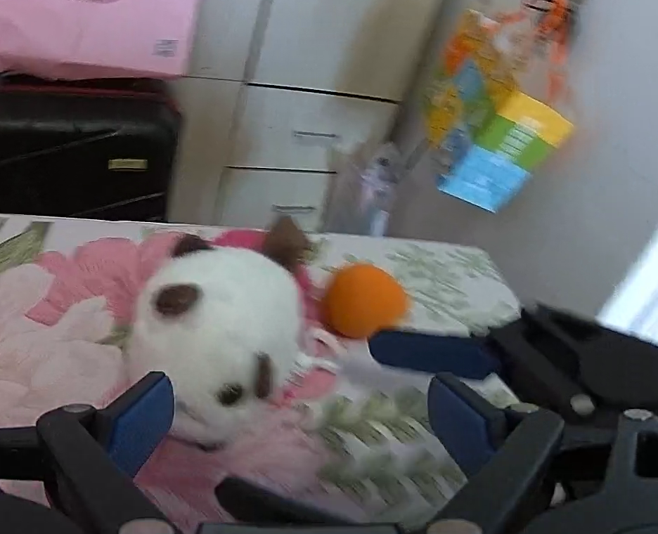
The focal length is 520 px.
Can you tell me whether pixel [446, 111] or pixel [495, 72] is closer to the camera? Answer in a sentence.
Of the two, pixel [446, 111] and pixel [495, 72], the one nearest the camera is pixel [495, 72].
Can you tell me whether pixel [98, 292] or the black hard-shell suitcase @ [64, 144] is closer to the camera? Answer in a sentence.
Of the two, pixel [98, 292] and the black hard-shell suitcase @ [64, 144], the one nearest the camera is pixel [98, 292].
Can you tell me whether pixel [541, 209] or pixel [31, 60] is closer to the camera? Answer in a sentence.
Of the two, pixel [541, 209] and pixel [31, 60], the one nearest the camera is pixel [31, 60].
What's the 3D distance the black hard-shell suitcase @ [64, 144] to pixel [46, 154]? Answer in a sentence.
The direct distance between the black hard-shell suitcase @ [64, 144] and pixel [46, 154] works out to 30 millimetres.
